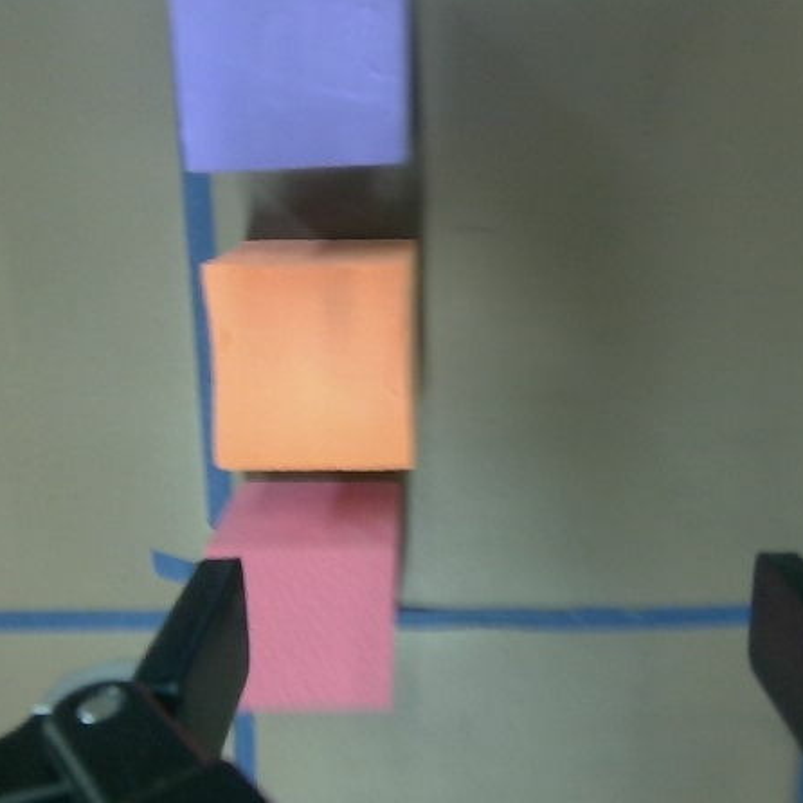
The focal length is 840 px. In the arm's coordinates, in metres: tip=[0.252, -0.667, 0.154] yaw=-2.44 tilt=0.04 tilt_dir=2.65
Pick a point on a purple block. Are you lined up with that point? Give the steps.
Purple block: at (288, 27)
Going straight down, the gripper lands at: (472, 372)
Error right in the picture ~ -0.050 m
Error up in the picture ~ 0.110 m
Picture right, in the arm's axes = (cos(yaw), sin(yaw)) = (cos(-2.44), sin(-2.44)) = (-0.764, -0.645)
Picture up, in the arm's axes = (-sin(yaw), cos(yaw)) = (0.645, -0.764)
Move = error right * picture right + error up * picture up = -0.050 * (-0.764, -0.645) + 0.110 * (0.645, -0.764) = (0.109, -0.052) m
Goal = tip + move = (0.252, -0.667) + (0.109, -0.052) = (0.361, -0.719) m
Distance to move = sqrt(0.109**2 + (-0.052)**2) = 0.121 m
Lined up (within 0.02 m)? 0.121 >= 0.02, so no
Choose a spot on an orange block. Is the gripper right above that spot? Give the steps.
Orange block: at (312, 317)
Going straight down, the gripper lands at: (472, 372)
Error right in the picture ~ -0.048 m
Error up in the picture ~ 0.033 m
Picture right, in the arm's axes = (cos(yaw), sin(yaw)) = (cos(-2.44), sin(-2.44)) = (-0.764, -0.645)
Picture up, in the arm's axes = (-sin(yaw), cos(yaw)) = (0.645, -0.764)
Move = error right * picture right + error up * picture up = -0.048 * (-0.764, -0.645) + 0.033 * (0.645, -0.764) = (0.058, 0.006) m
Goal = tip + move = (0.252, -0.667) + (0.058, 0.006) = (0.310, -0.661) m
Distance to move = sqrt(0.058**2 + 0.006**2) = 0.058 m
Lined up (within 0.02 m)? 0.058 >= 0.02, so no
